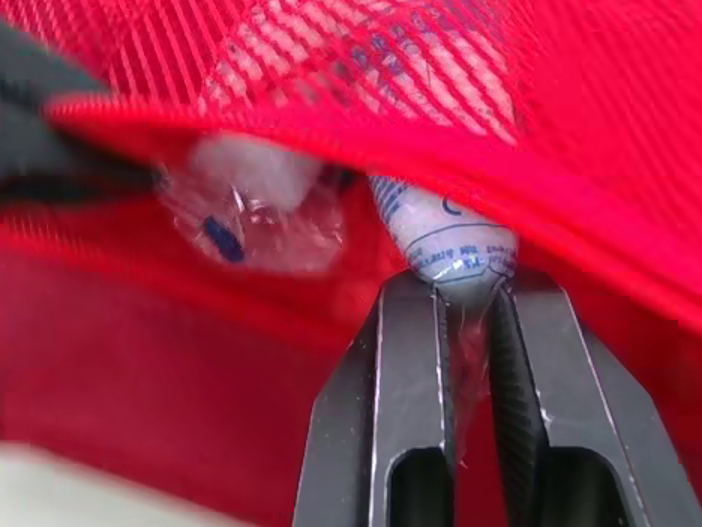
How far off is the pouch at 630,84 from whoever took this picture? Measure in cm. A rough figure will do. Spell it out.
thirteen centimetres
what is distance of the tube at 438,239 to the camera
Measure in cm. A rough figure will do. Spell it out.
eight centimetres
Could you work out the distance between the pouch at 630,84 and the tube at 438,239? Measure in cm. A rough figure will do. Spell it out.
eight centimetres
Measure how much further back point 207,240 is relative to point 444,307. Measure in cm. A rough figure will do. Spell it out.
four centimetres
Find the depth of point 446,32. Measure in cm. A rough figure will do. Spell it out.
ten centimetres
Please compute the straight-line distance between point 446,120 and point 422,254. Measure in cm. A rough figure will do. Spell it out.
two centimetres
distance camera point 446,120
Measure in cm. A rough figure will do. Spell it out.
nine centimetres
